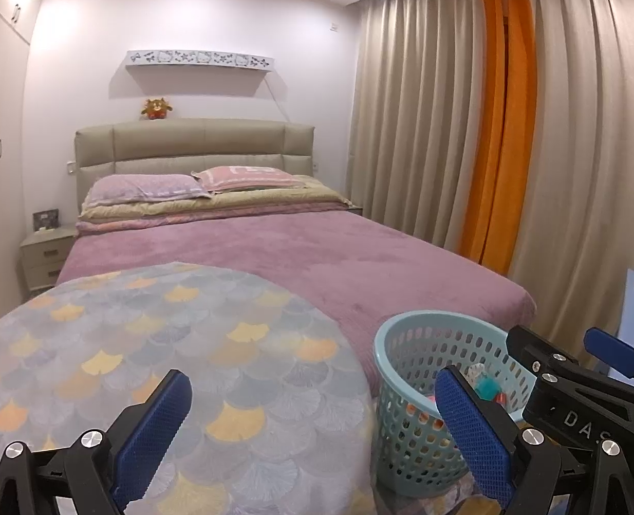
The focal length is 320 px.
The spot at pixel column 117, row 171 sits 1.8 metres from the camera.
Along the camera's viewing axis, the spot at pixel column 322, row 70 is 2.6 metres out.
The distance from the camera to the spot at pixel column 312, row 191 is 2.1 metres.
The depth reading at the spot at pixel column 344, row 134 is 2.9 metres.
